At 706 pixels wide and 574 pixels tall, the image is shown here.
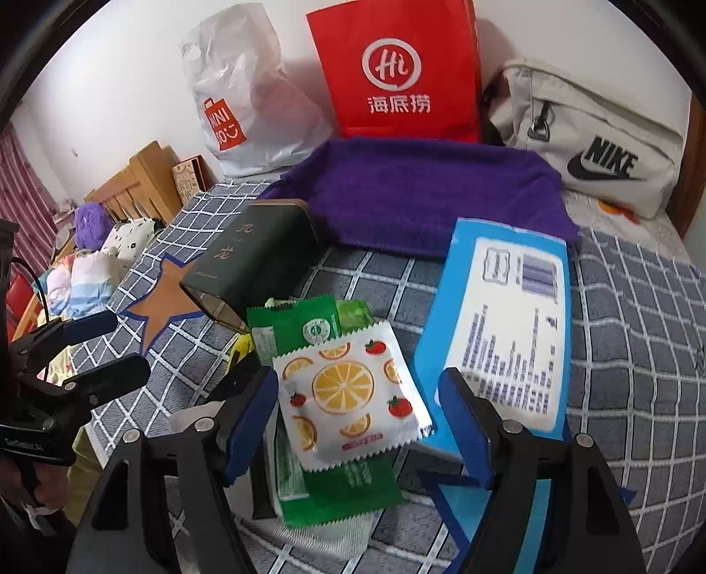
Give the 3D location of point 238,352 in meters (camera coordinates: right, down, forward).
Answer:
(-0.094, 0.040, 0.195)

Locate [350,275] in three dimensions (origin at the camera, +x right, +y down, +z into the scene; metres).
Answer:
(-0.008, -0.023, 0.248)

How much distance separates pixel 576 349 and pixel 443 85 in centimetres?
35.0

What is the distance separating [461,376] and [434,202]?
0.801 ft

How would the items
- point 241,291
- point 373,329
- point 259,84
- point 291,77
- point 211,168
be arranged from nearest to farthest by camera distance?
point 373,329
point 241,291
point 259,84
point 291,77
point 211,168

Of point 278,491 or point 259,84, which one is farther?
point 259,84

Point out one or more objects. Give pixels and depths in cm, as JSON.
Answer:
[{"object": "orange-print sachet", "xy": [348, 388], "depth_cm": 12.1}, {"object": "blue tissue pack", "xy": [508, 318], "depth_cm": 13.1}]

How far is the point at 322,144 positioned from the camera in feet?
1.255

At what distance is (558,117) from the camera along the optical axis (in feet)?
0.727

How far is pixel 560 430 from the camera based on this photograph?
92 millimetres

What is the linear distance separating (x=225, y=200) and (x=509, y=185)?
1.447 ft

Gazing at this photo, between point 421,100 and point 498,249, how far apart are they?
28.5 centimetres

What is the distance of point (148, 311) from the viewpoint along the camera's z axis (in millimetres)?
283

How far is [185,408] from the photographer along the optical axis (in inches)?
7.55

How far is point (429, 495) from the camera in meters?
0.130

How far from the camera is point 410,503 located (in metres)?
0.129

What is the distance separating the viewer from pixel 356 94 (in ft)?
1.078

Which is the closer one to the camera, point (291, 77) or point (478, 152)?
point (478, 152)
